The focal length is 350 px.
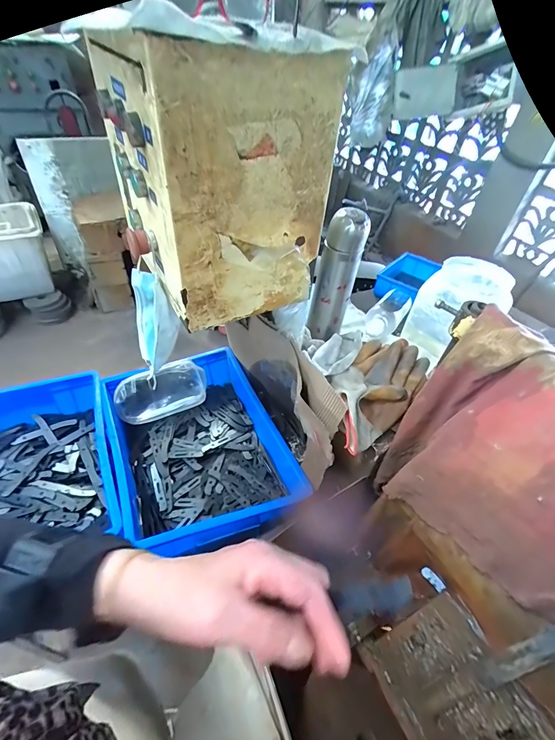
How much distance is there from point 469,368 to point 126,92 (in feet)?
1.638

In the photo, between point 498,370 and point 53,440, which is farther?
point 53,440

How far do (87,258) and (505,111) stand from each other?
7.964ft

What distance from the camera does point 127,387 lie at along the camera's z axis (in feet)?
2.450

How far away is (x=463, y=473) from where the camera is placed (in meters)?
0.387

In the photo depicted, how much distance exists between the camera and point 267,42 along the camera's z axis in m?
0.283

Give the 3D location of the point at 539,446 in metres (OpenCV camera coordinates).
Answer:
(0.266, 0.078, 0.351)

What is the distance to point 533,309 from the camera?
2071mm

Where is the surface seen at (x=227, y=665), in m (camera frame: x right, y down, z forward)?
(-0.065, 0.389, 0.455)

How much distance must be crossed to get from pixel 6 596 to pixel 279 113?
0.441 m

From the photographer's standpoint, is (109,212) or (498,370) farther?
(109,212)

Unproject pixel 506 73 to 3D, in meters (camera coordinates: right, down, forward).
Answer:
(1.214, -1.571, 1.831)

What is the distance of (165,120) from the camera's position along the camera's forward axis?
299 millimetres

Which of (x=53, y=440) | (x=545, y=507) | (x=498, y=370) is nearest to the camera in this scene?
(x=545, y=507)

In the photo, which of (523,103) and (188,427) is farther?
(523,103)

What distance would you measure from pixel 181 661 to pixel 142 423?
2.497 ft

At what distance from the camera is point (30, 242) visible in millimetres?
1659

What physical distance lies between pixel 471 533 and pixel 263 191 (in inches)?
17.20

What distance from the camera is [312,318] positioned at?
64.7 centimetres

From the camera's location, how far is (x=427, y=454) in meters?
0.418

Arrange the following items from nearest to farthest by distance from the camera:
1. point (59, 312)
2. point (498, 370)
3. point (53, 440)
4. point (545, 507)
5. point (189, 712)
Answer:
1. point (545, 507)
2. point (498, 370)
3. point (189, 712)
4. point (53, 440)
5. point (59, 312)

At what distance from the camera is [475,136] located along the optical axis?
218.2cm

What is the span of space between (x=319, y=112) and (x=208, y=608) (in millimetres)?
444
